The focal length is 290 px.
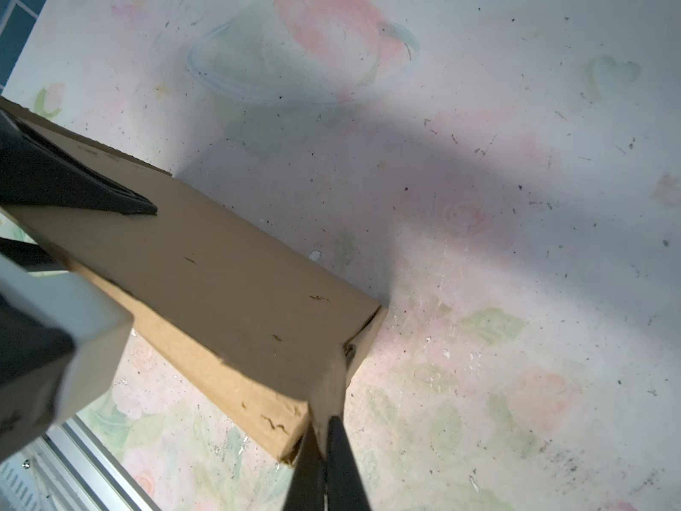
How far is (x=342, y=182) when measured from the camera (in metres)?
0.298

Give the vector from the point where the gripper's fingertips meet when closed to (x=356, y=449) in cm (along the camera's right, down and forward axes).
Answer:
(2.1, 11.2, 16.8)

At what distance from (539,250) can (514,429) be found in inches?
5.56

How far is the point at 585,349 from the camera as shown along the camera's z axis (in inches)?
9.49

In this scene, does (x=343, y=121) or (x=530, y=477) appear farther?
(x=343, y=121)

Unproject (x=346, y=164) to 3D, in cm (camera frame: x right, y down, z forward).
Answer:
(0.5, -8.6, 30.0)

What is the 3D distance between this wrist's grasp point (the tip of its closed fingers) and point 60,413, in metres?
0.072

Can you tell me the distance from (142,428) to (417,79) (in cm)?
45.8

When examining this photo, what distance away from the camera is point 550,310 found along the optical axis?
24.9cm

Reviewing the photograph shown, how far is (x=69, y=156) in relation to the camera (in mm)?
136

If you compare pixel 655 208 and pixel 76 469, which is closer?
pixel 655 208

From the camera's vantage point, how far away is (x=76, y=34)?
40.5 centimetres

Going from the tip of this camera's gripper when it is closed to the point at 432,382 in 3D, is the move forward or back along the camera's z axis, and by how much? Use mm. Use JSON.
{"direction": "forward", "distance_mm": 165}

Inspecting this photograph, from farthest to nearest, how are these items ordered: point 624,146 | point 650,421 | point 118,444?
1. point 118,444
2. point 624,146
3. point 650,421

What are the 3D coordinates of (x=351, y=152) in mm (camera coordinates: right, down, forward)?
(11, -98, 301)

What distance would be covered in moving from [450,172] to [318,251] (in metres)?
0.143

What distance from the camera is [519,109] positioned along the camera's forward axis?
27.7 cm

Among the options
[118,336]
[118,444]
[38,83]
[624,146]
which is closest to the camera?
[118,336]

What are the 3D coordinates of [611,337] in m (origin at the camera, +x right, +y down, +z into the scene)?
(0.213, 0.060, 0.239)

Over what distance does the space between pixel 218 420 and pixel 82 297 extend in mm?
262

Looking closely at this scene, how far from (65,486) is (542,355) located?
1.745 ft

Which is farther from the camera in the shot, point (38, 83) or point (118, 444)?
point (38, 83)

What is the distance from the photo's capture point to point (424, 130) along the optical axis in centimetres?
29.0

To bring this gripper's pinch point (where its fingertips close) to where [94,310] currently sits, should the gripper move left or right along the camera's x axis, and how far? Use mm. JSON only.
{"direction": "left", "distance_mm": 64}

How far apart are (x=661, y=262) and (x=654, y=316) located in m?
0.040

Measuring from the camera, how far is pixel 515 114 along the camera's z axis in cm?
27.7

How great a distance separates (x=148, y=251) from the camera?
0.409ft
